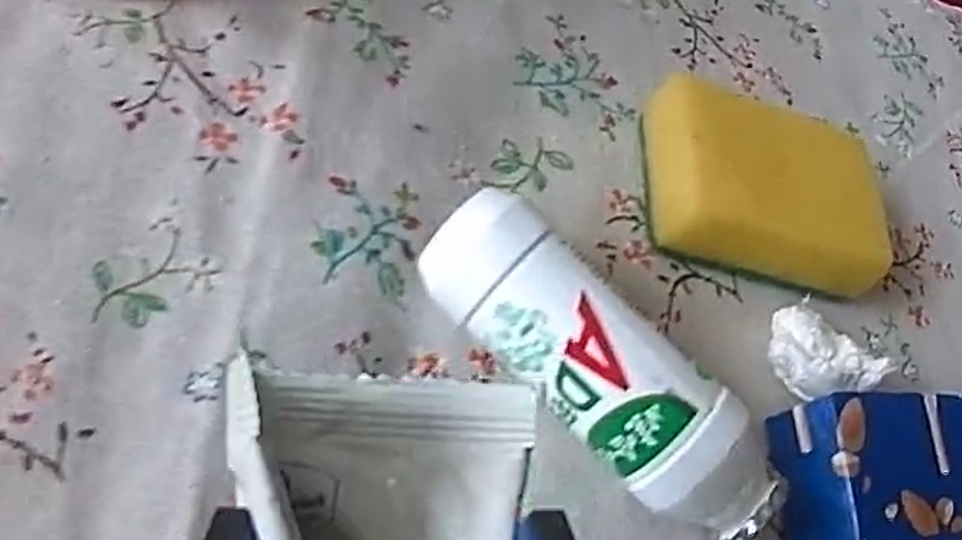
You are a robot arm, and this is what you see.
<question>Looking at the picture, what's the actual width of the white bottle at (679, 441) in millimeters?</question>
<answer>33 mm.</answer>
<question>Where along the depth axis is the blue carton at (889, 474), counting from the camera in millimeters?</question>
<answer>235 mm.</answer>
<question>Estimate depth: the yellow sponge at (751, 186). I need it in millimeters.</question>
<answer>263 mm.</answer>
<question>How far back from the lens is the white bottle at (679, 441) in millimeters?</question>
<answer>211 mm.</answer>
